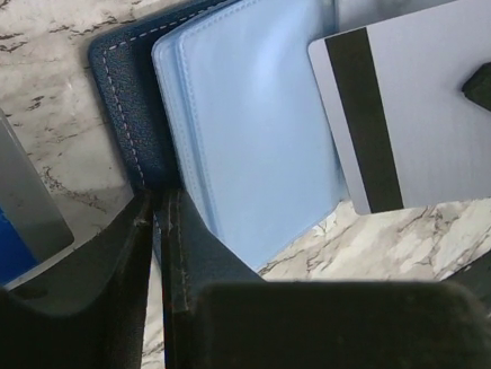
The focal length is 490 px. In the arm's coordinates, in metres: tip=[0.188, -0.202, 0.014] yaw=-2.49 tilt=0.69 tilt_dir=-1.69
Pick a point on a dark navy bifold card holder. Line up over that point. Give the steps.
Dark navy bifold card holder: pixel (119, 49)
Spot straight below the gripper: (149, 191)
Error right in the picture ≈ -0.009 m
Error up in the picture ≈ 0.047 m
Picture right, in the arm's axes = (cos(yaw), sin(yaw)) = (cos(-2.49), sin(-2.49)) = (-0.795, -0.606)
Picture up, in the arm's axes = (-sin(yaw), cos(yaw)) = (0.606, -0.795)
Move = error right × picture right + error up × picture up = -0.009 × (-0.795, -0.606) + 0.047 × (0.606, -0.795) = (0.036, -0.032) m
Target = tip + move = (0.188, -0.202) + (0.036, -0.032) = (0.224, -0.234) m
Distance to move = √(0.036² + (-0.032)²) = 0.048 m
Already lined up (within 0.02 m)? 0.048 ≥ 0.02, so no
